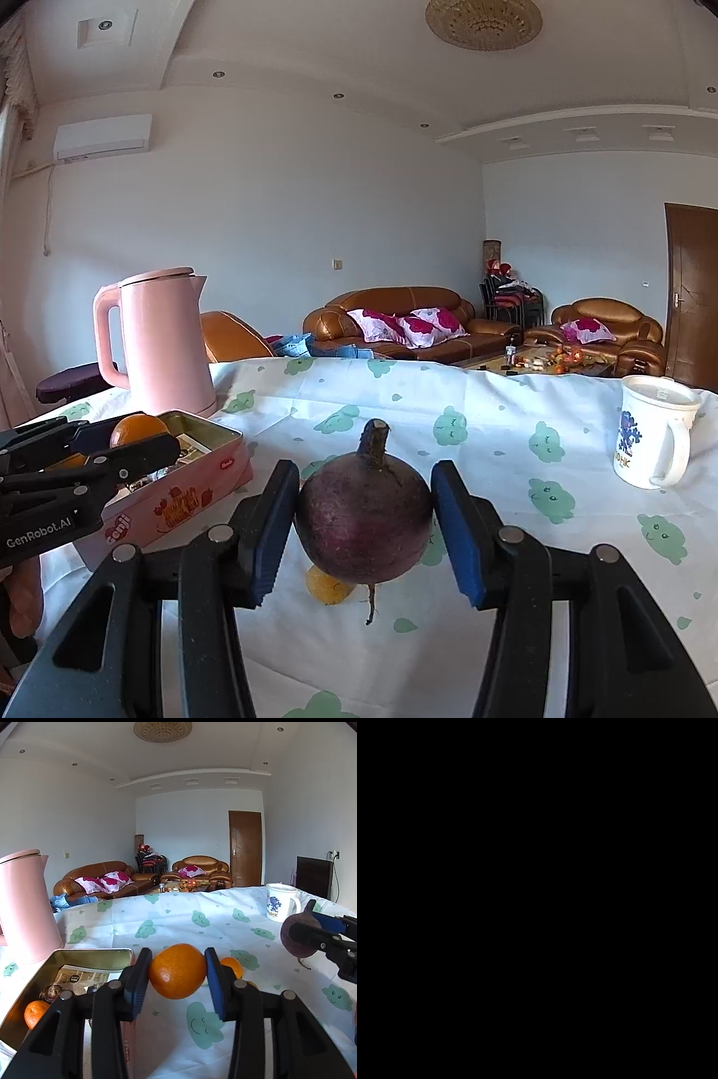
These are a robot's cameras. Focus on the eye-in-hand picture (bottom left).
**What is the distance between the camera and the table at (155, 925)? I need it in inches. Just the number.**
16.1

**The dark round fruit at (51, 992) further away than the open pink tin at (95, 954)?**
No

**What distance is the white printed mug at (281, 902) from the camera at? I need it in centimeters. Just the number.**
39.3

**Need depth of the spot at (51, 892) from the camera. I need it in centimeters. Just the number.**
210.7

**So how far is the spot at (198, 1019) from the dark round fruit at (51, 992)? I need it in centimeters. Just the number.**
19.4

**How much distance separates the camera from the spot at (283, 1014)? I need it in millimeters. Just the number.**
50

